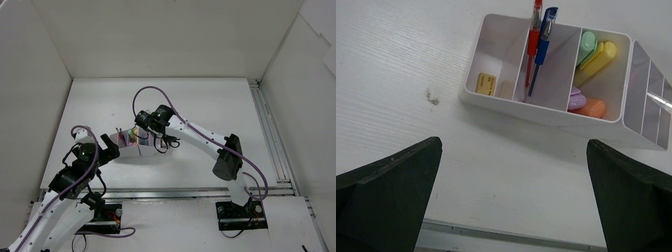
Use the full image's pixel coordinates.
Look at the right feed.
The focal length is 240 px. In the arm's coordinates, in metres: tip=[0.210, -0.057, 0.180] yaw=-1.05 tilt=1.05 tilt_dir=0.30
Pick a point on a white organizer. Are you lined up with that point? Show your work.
White organizer: pixel (511, 103)
Going straight down, the gripper lands at: (469, 143)
Error right in the picture ≈ 0.027 m
Error up in the picture ≈ 0.040 m
Picture right, in the arm's axes = (cos(yaw), sin(yaw)) = (cos(-1.05), sin(-1.05)) = (0.498, -0.867)
Picture up, in the arm's axes = (-sin(yaw), cos(yaw)) = (0.867, 0.498)
Move = error right · picture right + error up · picture up = 0.027 · (0.498, -0.867) + 0.040 · (0.867, 0.498) = (0.048, -0.003) m
New position = tip + move = (0.210, -0.057) + (0.048, -0.003) = (0.258, -0.060) m
Length of the move = √(0.048² + (-0.003)²) = 0.048 m
Lined up (within 0.02 m)? 0.048 ≥ 0.02, so no
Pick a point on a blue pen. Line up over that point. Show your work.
Blue pen: pixel (543, 40)
Going straight down, the gripper lands at: (469, 143)
Error right in the picture ≈ 0.060 m
Error up in the picture ≈ 0.107 m
Picture right, in the arm's axes = (cos(yaw), sin(yaw)) = (cos(-1.05), sin(-1.05)) = (0.498, -0.867)
Picture up, in the arm's axes = (-sin(yaw), cos(yaw)) = (0.867, 0.498)
Move = error right · picture right + error up · picture up = 0.060 · (0.498, -0.867) + 0.107 · (0.867, 0.498) = (0.123, 0.001) m
New position = tip + move = (0.210, -0.057) + (0.123, 0.001) = (0.333, -0.056) m
Length of the move = √(0.123² + 0.001²) = 0.123 m
Lined up before the move (within 0.02 m)? 0.123 ≥ 0.02, so no
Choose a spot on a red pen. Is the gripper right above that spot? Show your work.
Red pen: pixel (535, 31)
Going straight down, the gripper lands at: (469, 143)
Error right in the picture ≈ 0.050 m
Error up in the picture ≈ 0.115 m
Picture right, in the arm's axes = (cos(yaw), sin(yaw)) = (cos(-1.05), sin(-1.05)) = (0.498, -0.867)
Picture up, in the arm's axes = (-sin(yaw), cos(yaw)) = (0.867, 0.498)
Move = error right · picture right + error up · picture up = 0.050 · (0.498, -0.867) + 0.115 · (0.867, 0.498) = (0.125, 0.014) m
New position = tip + move = (0.210, -0.057) + (0.125, 0.014) = (0.335, -0.043) m
Length of the move = √(0.125² + 0.014²) = 0.126 m
Lined up (within 0.02 m)? 0.126 ≥ 0.02, so no
